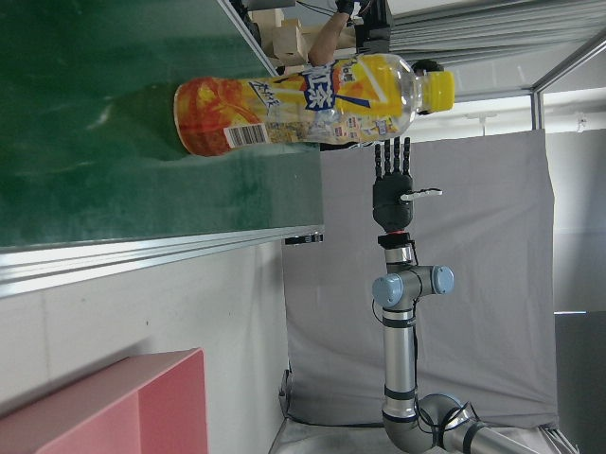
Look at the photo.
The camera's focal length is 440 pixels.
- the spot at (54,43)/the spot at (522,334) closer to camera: spot at (54,43)
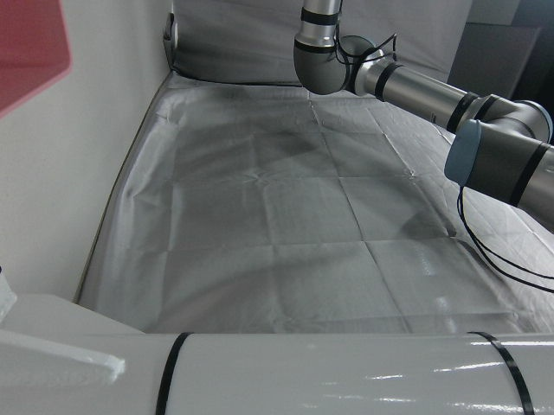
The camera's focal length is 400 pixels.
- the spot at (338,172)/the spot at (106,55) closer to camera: spot at (106,55)
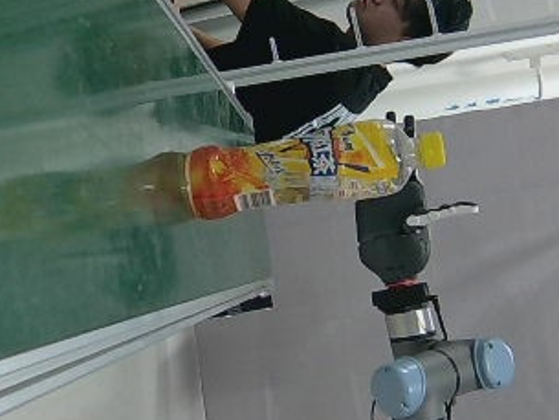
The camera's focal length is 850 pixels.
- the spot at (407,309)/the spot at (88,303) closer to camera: spot at (88,303)
